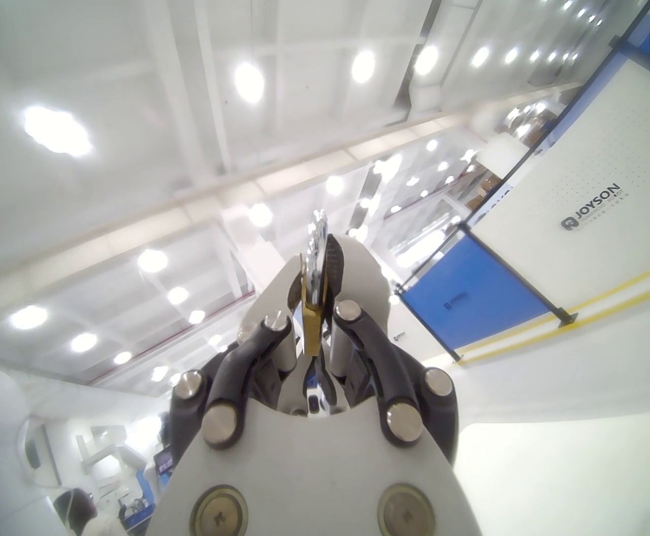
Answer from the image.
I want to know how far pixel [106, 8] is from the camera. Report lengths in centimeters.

159.4cm from the camera.

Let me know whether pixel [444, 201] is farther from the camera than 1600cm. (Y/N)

N

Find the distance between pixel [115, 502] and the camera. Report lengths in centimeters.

Close to 329.5cm.

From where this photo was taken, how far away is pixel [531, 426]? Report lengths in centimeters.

About 41.8cm from the camera.

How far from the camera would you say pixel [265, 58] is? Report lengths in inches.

That's 99.6in.

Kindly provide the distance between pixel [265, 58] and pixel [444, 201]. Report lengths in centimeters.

About 563.8cm, straight-line.

